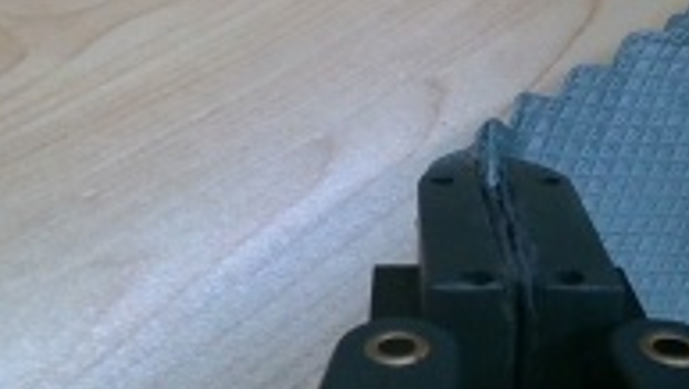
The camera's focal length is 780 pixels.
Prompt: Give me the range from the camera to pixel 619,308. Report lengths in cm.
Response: It's roughly 7.3 centimetres from the lens.

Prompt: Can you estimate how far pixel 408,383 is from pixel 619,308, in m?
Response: I get 0.023 metres.

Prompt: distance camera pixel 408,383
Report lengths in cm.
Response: It's roughly 6.6 centimetres from the lens.

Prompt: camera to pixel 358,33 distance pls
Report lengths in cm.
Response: It's 19.1 centimetres away.

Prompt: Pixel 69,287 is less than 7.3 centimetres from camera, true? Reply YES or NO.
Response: NO

